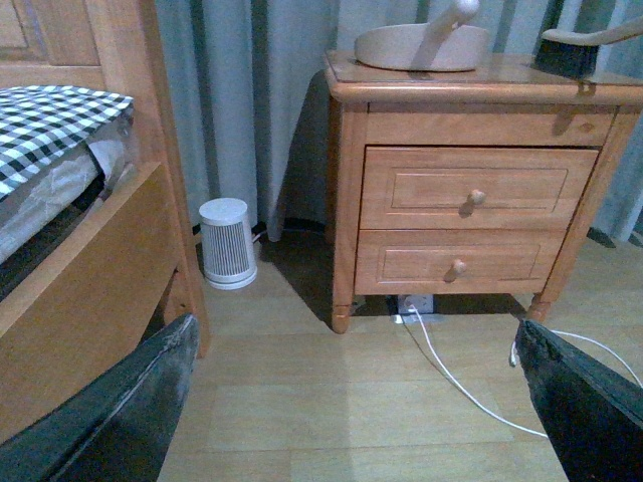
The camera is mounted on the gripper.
left/right shift for the black-and-white checked bedsheet at 45,119 = Left 27.6 centimeters
fingertip advance needed to reach the black-and-white checked bedsheet at 45,119 = 31.9 centimeters
